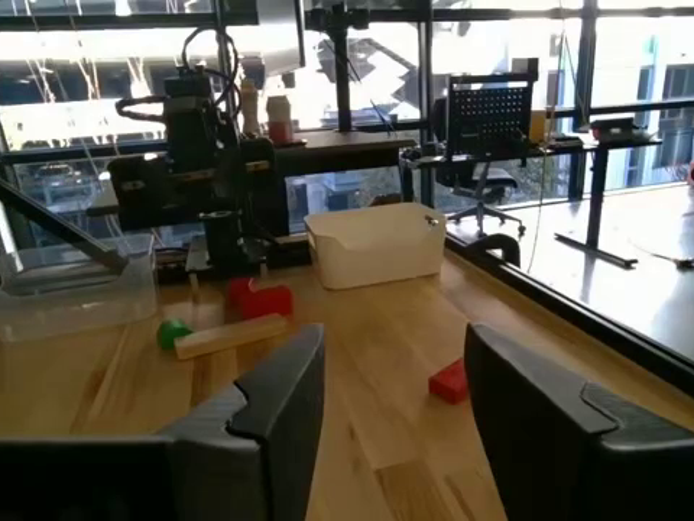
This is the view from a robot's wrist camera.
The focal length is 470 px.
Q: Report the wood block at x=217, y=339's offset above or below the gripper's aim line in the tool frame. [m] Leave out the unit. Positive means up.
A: -0.206
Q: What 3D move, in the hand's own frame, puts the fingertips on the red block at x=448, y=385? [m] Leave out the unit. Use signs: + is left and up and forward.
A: -0.069, -0.188, 0.248
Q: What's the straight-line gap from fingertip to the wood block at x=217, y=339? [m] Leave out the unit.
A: 0.444
